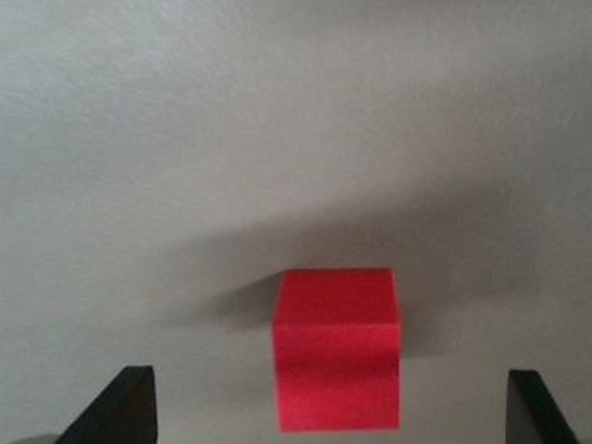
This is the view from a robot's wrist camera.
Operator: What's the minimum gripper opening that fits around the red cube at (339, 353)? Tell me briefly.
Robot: The red cube at (339, 353) is approximately 3.3 centimeters in width.
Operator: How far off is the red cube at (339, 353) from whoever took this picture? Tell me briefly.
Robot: Along the camera's viewing axis, the red cube at (339, 353) is 15.7 centimeters out.
